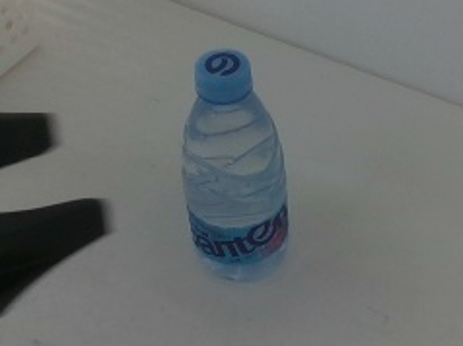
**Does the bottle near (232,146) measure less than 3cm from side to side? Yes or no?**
no

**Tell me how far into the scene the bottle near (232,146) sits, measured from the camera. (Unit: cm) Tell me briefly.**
The range from the camera to the bottle near (232,146) is 50.1cm.

